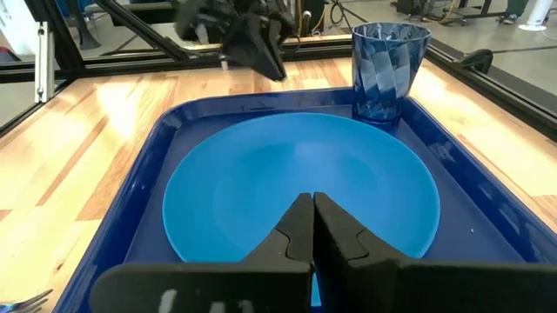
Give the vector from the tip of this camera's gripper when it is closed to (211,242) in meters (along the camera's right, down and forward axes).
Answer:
(-0.063, 0.047, 0.115)

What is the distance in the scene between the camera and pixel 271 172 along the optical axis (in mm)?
302

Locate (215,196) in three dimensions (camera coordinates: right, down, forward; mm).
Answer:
(-61, 36, 276)

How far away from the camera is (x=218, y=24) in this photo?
32.6 cm

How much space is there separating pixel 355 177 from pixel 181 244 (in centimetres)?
17.3

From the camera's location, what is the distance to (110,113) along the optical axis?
442 millimetres

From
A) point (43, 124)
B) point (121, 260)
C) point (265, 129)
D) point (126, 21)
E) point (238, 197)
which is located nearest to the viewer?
point (121, 260)

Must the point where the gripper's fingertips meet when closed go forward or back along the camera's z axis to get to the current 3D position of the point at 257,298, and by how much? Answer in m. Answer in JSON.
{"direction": "back", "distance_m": 0.073}

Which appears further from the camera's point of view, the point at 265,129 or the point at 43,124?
the point at 43,124

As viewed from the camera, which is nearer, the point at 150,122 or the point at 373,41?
the point at 373,41

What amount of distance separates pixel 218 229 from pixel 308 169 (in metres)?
0.115

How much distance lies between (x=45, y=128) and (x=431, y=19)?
120.99 inches

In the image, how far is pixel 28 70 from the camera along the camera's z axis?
1.921ft

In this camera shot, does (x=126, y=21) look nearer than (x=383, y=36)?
No

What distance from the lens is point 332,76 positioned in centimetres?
48.9

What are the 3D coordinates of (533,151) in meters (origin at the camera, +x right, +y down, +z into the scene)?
(0.271, -0.008, 0.300)

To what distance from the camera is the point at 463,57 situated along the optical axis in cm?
46.3

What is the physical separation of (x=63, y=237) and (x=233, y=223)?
0.156 m

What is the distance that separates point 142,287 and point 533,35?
3.250 metres

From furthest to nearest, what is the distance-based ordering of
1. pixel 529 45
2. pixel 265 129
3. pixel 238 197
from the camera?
pixel 529 45 > pixel 265 129 > pixel 238 197

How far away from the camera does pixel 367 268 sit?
55 millimetres

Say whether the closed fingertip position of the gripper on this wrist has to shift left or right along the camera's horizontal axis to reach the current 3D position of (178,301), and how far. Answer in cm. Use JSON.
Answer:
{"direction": "left", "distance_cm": 2.3}

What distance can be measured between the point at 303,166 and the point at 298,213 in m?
0.221

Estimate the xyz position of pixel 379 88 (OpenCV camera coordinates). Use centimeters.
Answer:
(12.3, -8.6, 34.6)

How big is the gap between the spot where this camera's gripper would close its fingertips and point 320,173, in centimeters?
19.0

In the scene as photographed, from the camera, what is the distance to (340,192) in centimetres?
27.3

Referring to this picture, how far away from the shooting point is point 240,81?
1.642 feet
